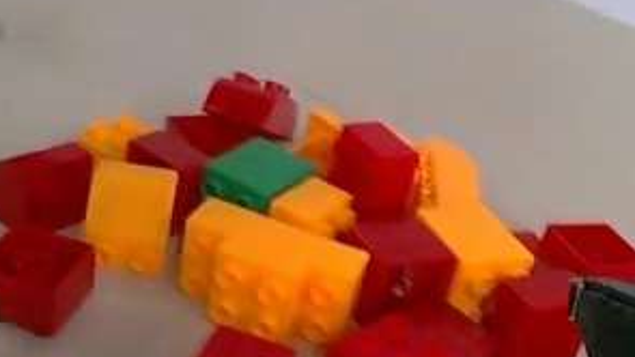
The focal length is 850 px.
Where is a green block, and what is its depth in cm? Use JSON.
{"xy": [255, 173], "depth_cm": 33.6}
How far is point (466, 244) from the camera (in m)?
0.319
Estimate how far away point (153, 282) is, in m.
0.317
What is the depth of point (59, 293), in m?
0.271
